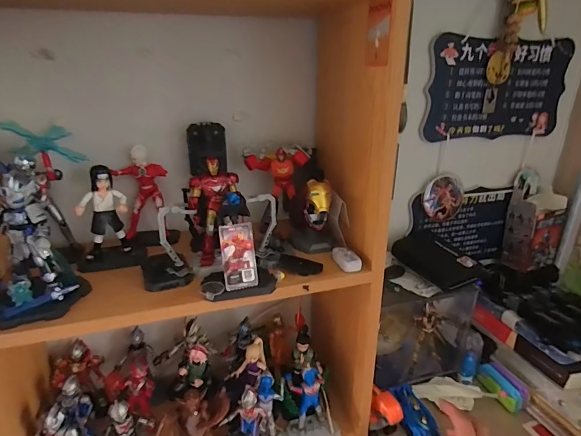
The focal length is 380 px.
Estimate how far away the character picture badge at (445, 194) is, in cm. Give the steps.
Edge pixels: (441, 173), (441, 222)
Physical size: about 7.7 cm
Size in pixels = 222 - 173 = 49 px
Distance = focal length * physical size / size in pixels = 380 * 7.7 / 49 = 59.7 cm
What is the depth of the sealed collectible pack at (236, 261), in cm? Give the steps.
Edge pixels: (234, 224), (242, 288)
Physical size: about 5.9 cm
Size in pixels = sqrt((242 - 234)^2 + (288 - 224)^2) = 64 px
Distance = focal length * physical size / size in pixels = 380 * 5.9 / 64 = 35.0 cm
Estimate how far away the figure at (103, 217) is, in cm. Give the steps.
Edge pixels: (105, 166), (123, 250)
Physical size: about 8.9 cm
Size in pixels = sqrt((123 - 105)^2 + (250 - 166)^2) = 86 px
Distance = focal length * physical size / size in pixels = 380 * 8.9 / 86 = 39.3 cm
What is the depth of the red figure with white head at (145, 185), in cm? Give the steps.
Edge pixels: (134, 145), (134, 237)
Physical size: about 10.7 cm
Size in pixels = 237 - 145 = 92 px
Distance = focal length * physical size / size in pixels = 380 * 10.7 / 92 = 44.2 cm
